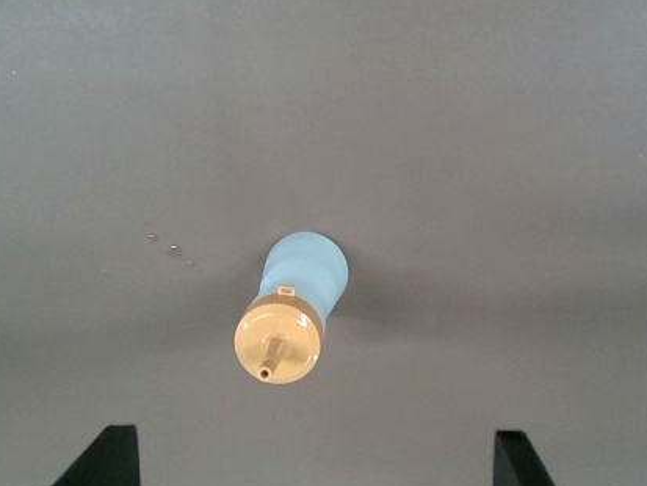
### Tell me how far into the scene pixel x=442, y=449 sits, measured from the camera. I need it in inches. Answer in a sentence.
It's roughly 21.8 inches from the lens.

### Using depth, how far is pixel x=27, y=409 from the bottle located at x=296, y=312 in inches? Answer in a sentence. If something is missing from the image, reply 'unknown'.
I get 14.0 inches.

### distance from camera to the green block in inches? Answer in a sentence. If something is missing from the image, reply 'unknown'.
unknown

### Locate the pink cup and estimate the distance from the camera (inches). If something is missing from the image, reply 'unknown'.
unknown

